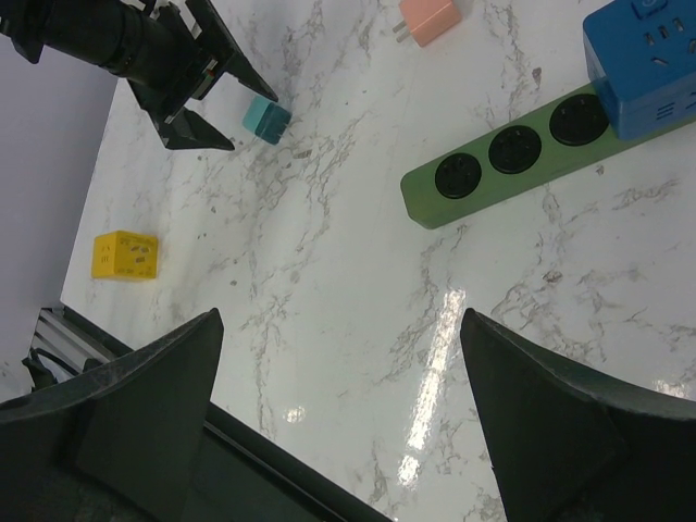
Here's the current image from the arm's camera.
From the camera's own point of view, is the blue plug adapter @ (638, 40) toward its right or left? right
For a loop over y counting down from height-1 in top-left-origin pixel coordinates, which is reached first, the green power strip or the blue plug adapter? the green power strip
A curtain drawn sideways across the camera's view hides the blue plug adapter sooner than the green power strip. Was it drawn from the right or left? right
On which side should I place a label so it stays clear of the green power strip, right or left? left
